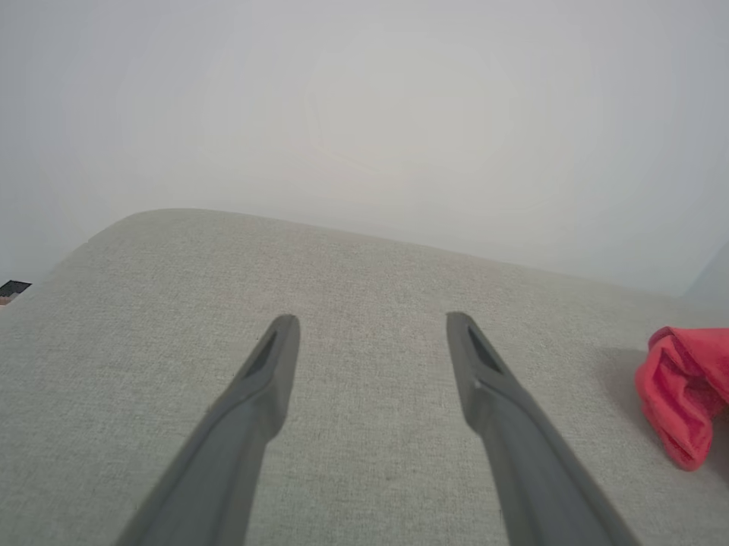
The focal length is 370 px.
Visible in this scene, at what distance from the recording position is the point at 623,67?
0.493 metres

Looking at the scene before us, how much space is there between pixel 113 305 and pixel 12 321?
0.231 feet

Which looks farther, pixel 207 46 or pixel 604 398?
pixel 207 46

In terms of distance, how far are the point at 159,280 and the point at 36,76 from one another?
1.482 ft

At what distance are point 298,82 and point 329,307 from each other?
36.4 centimetres

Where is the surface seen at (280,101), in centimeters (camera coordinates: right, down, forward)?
(-12.1, -24.8, 53.1)

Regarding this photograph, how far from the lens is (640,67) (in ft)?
1.616

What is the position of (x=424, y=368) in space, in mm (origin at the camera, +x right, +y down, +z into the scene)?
(44, 71, 274)

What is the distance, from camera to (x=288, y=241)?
0.400m

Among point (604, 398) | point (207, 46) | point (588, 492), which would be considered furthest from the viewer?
point (207, 46)

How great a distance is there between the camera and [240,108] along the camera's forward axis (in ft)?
1.765

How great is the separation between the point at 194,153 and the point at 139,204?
0.482 feet

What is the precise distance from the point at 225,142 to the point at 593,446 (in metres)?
0.584

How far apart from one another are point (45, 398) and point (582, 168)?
2.303 ft

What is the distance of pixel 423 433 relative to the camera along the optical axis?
0.236 meters

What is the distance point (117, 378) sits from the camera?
245 millimetres

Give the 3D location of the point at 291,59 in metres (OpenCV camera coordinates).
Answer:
(-0.099, -0.292, 0.498)

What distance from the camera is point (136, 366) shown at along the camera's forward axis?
0.829 feet

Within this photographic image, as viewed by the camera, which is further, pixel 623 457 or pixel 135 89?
pixel 135 89

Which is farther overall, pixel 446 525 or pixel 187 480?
pixel 446 525

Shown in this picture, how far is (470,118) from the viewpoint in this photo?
1.776 ft

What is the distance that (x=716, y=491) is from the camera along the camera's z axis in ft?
0.737

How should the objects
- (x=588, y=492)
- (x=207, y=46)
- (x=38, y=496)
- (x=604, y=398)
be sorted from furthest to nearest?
(x=207, y=46)
(x=604, y=398)
(x=38, y=496)
(x=588, y=492)
